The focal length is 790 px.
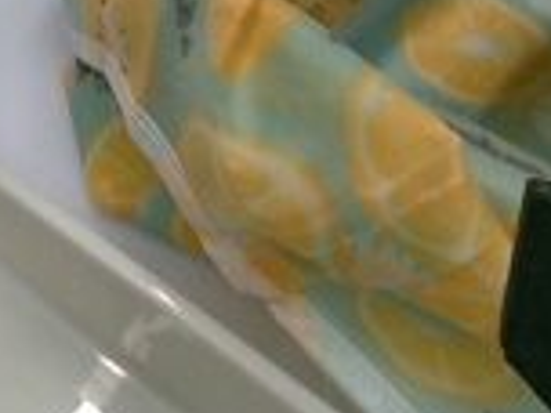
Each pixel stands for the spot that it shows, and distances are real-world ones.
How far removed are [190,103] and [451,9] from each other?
156mm

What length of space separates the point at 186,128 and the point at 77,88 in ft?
0.253

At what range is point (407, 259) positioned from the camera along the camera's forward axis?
142 mm

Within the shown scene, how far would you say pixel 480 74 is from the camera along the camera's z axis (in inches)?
10.39

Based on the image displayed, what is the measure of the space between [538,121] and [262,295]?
0.442 feet

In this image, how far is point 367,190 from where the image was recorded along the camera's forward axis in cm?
14.1

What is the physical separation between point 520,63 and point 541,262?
7.33 inches

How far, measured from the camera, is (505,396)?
0.155 metres

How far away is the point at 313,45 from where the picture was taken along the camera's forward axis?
14.8 cm

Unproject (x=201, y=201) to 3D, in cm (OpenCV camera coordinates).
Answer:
(-1.4, -0.1, 15.0)

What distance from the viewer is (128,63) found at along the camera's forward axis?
170 millimetres

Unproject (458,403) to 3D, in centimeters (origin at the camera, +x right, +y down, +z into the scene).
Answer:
(3.1, 3.5, 15.2)

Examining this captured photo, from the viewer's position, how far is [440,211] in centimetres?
14.0

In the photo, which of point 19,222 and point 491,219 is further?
point 19,222

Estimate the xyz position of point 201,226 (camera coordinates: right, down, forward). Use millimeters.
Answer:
(-15, 4, 154)

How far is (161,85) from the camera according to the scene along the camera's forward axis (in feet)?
0.516

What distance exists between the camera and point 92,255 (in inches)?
6.35

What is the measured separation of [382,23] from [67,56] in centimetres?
10.3
